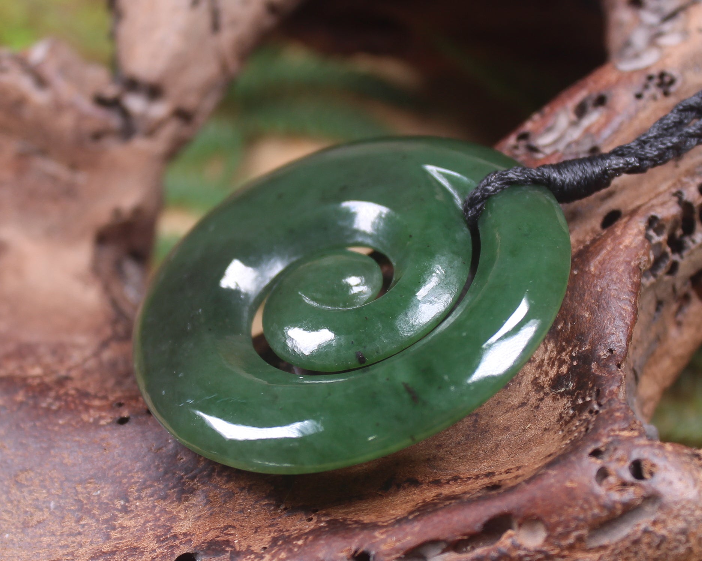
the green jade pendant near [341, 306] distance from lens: 8.7 cm
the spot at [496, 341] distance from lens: 7.9 cm
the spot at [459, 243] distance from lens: 8.9 cm
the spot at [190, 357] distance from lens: 8.7 cm
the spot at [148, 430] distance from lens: 9.6 cm
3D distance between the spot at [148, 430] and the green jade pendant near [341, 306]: 2.5 cm
